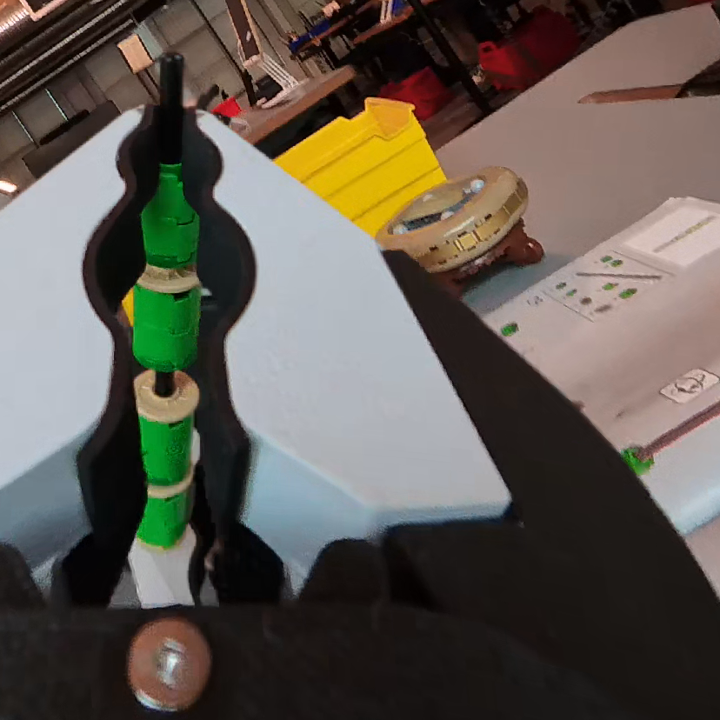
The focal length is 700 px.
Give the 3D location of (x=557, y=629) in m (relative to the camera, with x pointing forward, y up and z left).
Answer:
(0.069, -0.019, -0.014)

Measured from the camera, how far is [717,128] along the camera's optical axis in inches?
19.20

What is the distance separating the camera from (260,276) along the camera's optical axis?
0.091 m

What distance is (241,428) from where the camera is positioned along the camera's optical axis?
2.95 inches

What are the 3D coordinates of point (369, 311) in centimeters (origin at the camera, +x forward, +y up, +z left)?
(9.0, 0.7, 0.0)

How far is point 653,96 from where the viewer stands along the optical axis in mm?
596

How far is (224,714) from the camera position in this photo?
0.055 m

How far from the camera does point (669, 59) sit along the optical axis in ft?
2.134

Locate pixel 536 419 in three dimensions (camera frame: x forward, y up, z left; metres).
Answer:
(0.083, -0.004, -0.017)

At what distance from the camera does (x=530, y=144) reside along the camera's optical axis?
65.9cm

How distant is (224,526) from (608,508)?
0.153 meters

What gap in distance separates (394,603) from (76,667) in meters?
0.027

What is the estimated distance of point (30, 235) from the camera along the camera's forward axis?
0.089 m

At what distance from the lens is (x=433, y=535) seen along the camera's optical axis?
0.236 ft

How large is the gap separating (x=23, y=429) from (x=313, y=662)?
0.035 m
